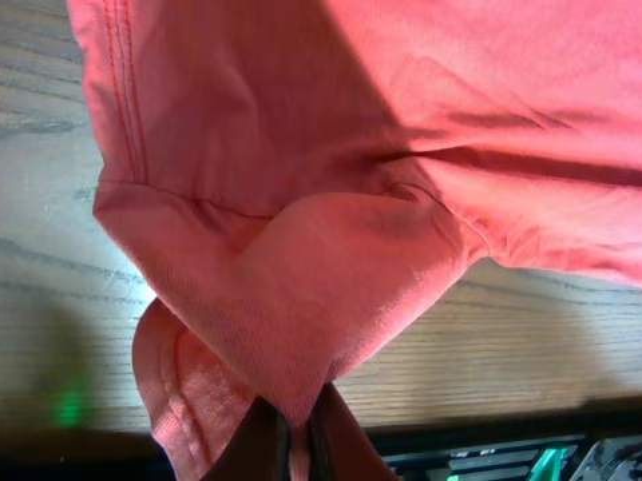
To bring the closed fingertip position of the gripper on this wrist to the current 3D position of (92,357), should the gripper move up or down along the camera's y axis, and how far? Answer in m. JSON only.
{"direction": "down", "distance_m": 0.029}

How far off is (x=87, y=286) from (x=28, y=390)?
74mm

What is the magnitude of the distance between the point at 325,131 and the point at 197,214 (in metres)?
0.070

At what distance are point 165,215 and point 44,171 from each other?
53 mm

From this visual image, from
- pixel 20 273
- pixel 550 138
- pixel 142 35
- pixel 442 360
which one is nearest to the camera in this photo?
pixel 142 35

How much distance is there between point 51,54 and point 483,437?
14.56 inches

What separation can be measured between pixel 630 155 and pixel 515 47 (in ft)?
0.357

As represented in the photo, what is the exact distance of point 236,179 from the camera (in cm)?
19.9

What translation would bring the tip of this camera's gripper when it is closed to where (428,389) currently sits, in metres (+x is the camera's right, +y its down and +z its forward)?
(0.083, 0.073, 0.220)

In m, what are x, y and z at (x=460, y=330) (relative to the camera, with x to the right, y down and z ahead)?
(0.093, 0.060, 0.295)

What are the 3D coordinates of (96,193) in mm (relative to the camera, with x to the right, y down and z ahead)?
(-96, -20, 181)

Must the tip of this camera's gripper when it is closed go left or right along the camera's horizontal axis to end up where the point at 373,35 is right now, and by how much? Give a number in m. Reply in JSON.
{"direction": "right", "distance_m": 0.029}

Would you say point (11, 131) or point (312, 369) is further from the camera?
point (11, 131)

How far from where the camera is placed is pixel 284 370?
0.088 metres

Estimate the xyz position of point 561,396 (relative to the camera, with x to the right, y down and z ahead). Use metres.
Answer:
(0.199, 0.129, 0.368)

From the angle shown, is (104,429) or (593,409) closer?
(104,429)

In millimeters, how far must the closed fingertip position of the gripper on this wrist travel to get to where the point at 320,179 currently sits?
131

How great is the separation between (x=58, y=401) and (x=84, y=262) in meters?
0.092

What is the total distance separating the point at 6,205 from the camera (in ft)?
0.582

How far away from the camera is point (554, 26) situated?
209 mm

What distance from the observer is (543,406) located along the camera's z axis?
36.7 cm

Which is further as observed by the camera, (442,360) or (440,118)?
(442,360)

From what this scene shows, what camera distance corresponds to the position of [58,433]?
24.1 centimetres

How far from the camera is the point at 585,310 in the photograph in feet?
1.057

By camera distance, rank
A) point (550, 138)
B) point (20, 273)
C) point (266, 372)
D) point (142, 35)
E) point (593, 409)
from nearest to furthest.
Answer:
point (266, 372) → point (142, 35) → point (20, 273) → point (550, 138) → point (593, 409)

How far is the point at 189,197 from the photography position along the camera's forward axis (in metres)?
0.194

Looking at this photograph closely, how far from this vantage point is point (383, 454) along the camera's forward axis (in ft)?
1.017
